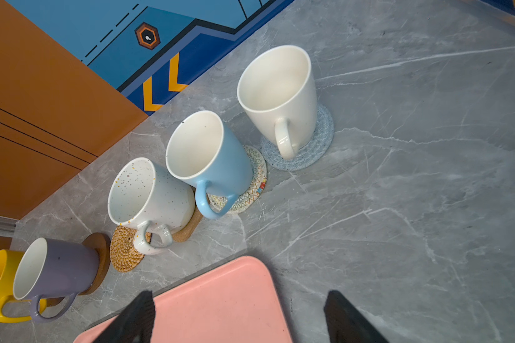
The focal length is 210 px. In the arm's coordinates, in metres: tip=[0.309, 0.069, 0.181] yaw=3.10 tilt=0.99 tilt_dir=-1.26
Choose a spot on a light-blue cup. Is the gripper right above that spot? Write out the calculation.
Light-blue cup: pixel (200, 156)
Spot straight below the gripper: (313, 291)
Offset right in the picture ≈ -0.119 m
Offset up in the picture ≈ 0.160 m
Picture right, in the arm's axes = (cos(yaw), sin(yaw)) = (cos(3.10), sin(3.10)) = (-0.999, 0.042)
Picture up, in the arm's axes = (-sin(yaw), cos(yaw)) = (-0.042, -0.999)
Move = offset right × picture right + offset up × picture up = -0.119 × (-0.999, 0.042) + 0.160 × (-0.042, -0.999) = (0.112, -0.165) m
Target = tip + move = (0.309, 0.069) + (0.112, -0.165) = (0.421, -0.096) m
Distance to move = √(0.112² + (-0.165)²) = 0.199 m
Lined up (within 0.02 m)? 0.199 ≥ 0.02, so no
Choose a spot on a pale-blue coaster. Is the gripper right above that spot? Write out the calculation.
Pale-blue coaster: pixel (311, 152)
Spot straight below the gripper: (313, 291)
Offset right in the picture ≈ 0.020 m
Offset up in the picture ≈ 0.157 m
Picture right, in the arm's axes = (cos(yaw), sin(yaw)) = (cos(3.10), sin(3.10)) = (-0.999, 0.042)
Picture up, in the arm's axes = (-sin(yaw), cos(yaw)) = (-0.042, -0.999)
Move = offset right × picture right + offset up × picture up = 0.020 × (-0.999, 0.042) + 0.157 × (-0.042, -0.999) = (-0.027, -0.156) m
Target = tip + move = (0.309, 0.069) + (-0.027, -0.156) = (0.282, -0.087) m
Distance to move = √((-0.027)² + (-0.156)²) = 0.158 m
Lined up (within 0.02 m)? 0.158 ≥ 0.02, so no
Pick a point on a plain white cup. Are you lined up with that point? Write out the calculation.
Plain white cup: pixel (275, 86)
Spot straight below the gripper: (313, 291)
Offset right in the picture ≈ -0.002 m
Offset up in the picture ≈ 0.221 m
Picture right, in the arm's axes = (cos(yaw), sin(yaw)) = (cos(3.10), sin(3.10)) = (-0.999, 0.042)
Picture up, in the arm's axes = (-sin(yaw), cos(yaw)) = (-0.042, -0.999)
Move = offset right × picture right + offset up × picture up = -0.002 × (-0.999, 0.042) + 0.221 × (-0.042, -0.999) = (-0.007, -0.221) m
Target = tip + move = (0.309, 0.069) + (-0.007, -0.221) = (0.302, -0.152) m
Distance to move = √((-0.007)² + (-0.221)²) = 0.221 m
Lined up (within 0.02 m)? 0.221 ≥ 0.02, so no
